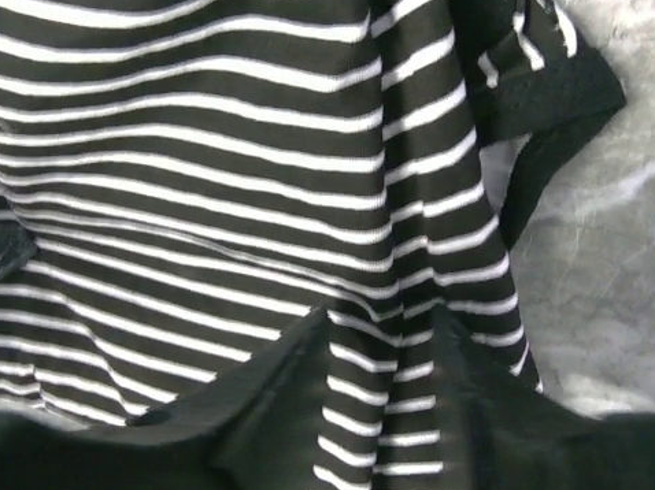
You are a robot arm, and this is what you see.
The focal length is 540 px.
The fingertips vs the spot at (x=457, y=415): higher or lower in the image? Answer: higher
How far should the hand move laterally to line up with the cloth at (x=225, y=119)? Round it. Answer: 4cm to the left
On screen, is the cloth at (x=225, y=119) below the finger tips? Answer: no
